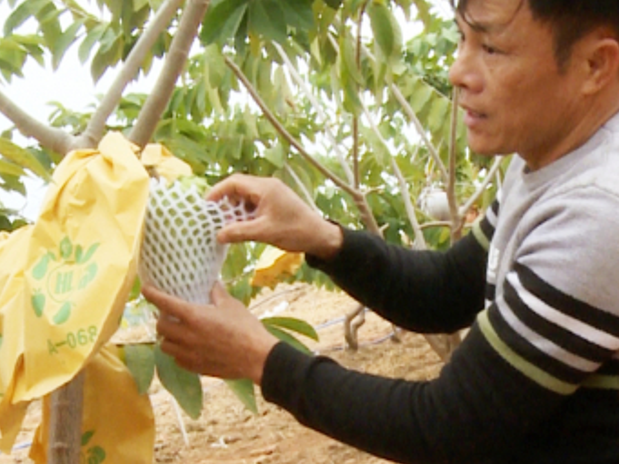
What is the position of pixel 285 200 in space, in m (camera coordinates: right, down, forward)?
(-0.03, -0.04, 1.42)

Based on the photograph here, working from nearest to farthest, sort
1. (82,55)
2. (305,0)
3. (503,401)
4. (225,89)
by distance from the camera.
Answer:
(503,401) → (305,0) → (82,55) → (225,89)

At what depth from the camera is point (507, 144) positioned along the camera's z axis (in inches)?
48.5

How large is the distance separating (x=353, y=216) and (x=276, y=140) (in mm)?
1208

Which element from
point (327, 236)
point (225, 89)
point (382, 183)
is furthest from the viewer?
point (382, 183)

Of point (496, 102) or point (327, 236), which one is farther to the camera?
point (327, 236)

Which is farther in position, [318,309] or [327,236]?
[318,309]

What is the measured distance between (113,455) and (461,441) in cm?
56

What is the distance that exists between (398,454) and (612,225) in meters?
0.33

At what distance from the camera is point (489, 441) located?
1.11 m

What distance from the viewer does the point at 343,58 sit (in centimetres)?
254

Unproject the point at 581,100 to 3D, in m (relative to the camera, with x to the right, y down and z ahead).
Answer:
(0.30, -0.15, 1.20)

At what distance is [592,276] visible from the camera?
1.07 metres

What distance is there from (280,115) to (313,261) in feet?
9.01

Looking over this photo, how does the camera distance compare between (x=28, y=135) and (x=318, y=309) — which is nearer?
(x=28, y=135)

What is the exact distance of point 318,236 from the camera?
1460 millimetres

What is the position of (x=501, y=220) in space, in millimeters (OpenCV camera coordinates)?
(232, -14, 1285)

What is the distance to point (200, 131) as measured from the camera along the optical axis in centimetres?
325

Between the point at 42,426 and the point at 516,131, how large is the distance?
786 mm

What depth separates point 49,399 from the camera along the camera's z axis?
1.43 metres

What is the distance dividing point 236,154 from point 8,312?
2345mm

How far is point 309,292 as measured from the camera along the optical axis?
453 inches

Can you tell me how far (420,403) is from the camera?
1134 mm
